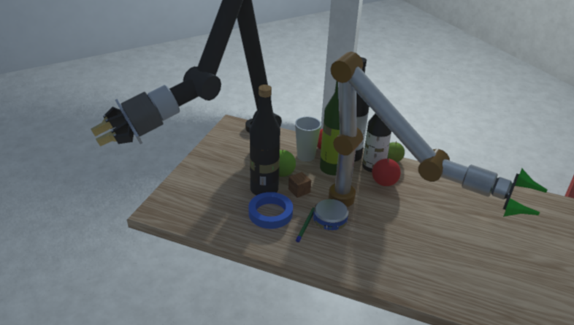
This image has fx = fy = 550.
Roughly how far is the bottle @ [375, 142] from the block @ [299, 185] in the actual scene in meters?
0.24m.
Distance from the spot at [326, 89] to the spot at [166, 104] in meters?
1.89m.
camera to the block @ [299, 185] distance pls
(Unit: meters)
1.41m.
checking depth order, the spot at [497, 182] or the spot at [303, 142] nearer the camera?
The spot at [497, 182].
